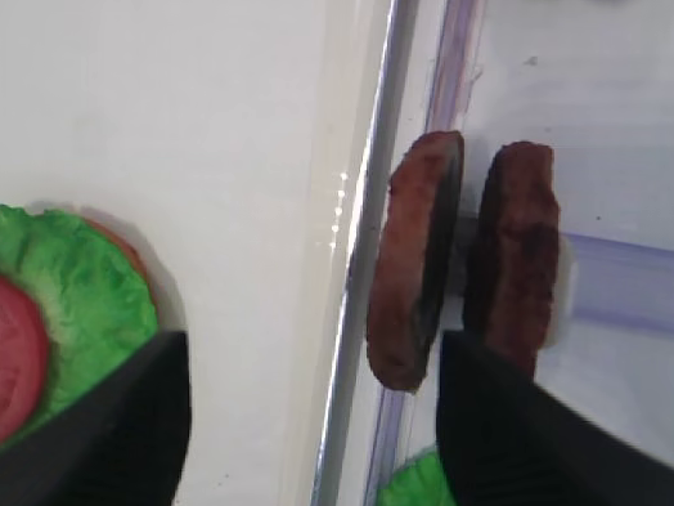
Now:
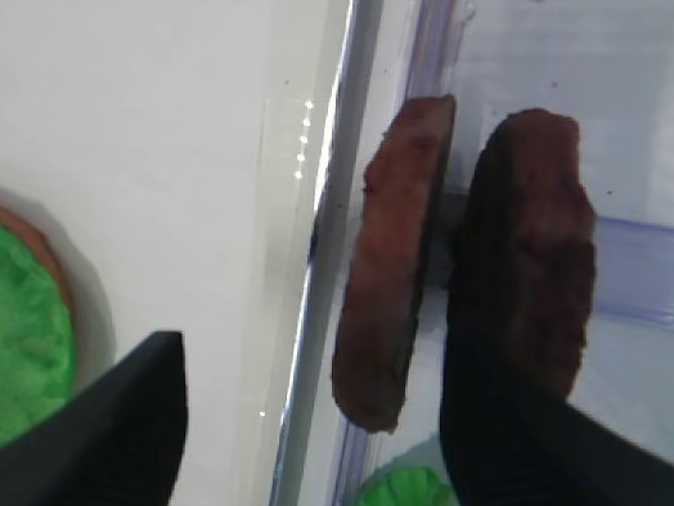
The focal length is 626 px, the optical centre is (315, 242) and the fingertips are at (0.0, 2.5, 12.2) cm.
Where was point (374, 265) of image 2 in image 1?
[396, 242]
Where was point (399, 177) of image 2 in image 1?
[414, 181]
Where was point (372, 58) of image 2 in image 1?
[399, 110]
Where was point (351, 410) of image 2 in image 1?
[380, 364]
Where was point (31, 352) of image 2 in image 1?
[124, 342]
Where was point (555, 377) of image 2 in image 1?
[530, 327]
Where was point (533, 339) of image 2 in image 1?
[513, 296]
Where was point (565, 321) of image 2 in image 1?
[536, 282]
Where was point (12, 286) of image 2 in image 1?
[112, 287]
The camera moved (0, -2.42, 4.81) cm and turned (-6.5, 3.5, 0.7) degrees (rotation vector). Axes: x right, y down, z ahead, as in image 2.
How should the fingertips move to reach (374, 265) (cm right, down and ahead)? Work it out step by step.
In image 1: (396, 242)
Lens distortion: small
Without the rotation = (396, 242) rotated by (6.5, -3.5, -0.7) degrees = (357, 170)
Disparity in y = 170 - 265 = -95 px
Pixels from centre = 170 - 242 = -72 px
Depth = (focal length * move down - pixels from centre * move ahead) / disparity = (626 * (-2.42) - (-72) * 4.81) / (-95) = (-1514.92 - (-346.32)) / (-95) = -1168.6 / (-95) = 12.3 cm
Right of the camera = (x - centre x) * depth / focal length = (374 - 315) * 12.3 / 626 = 1.2 cm
Down from the camera = (y - centre y) * depth / focal length = (265 - 242) * 12.3 / 626 = 0.5 cm
Offset = (right, down, depth) - fingertips = (1.2, 0.5, 12.3) - (0.0, 2.5, 12.2) = (1.2, -2.0, 0.1) cm
Would closing now pinch that exact spot? no
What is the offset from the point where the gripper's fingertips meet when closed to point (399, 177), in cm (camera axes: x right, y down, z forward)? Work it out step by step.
In image 1: (414, 181)
Lens distortion: small
Without the rotation = (414, 181) rotated by (6.5, -3.5, -0.7) degrees = (375, 108)
Disparity in y = 108 - 177 = -69 px
Pixels from centre = 108 - 242 = -134 px
Depth = (focal length * move down - pixels from centre * move ahead) / disparity = (626 * (-2.42) - (-134) * 4.81) / (-69) = (-1514.92 - (-644.54)) / (-69) = -870.38 / (-69) = 12.6 cm
Right of the camera = (x - centre x) * depth / focal length = (399 - 315) * 12.6 / 626 = 1.7 cm
Down from the camera = (y - centre y) * depth / focal length = (177 - 242) * 12.6 / 626 = -1.3 cm
Offset = (right, down, depth) - fingertips = (1.7, -1.3, 12.6) - (0.0, 2.5, 12.2) = (1.7, -3.8, 0.4) cm
Would closing now pinch that exact spot? no
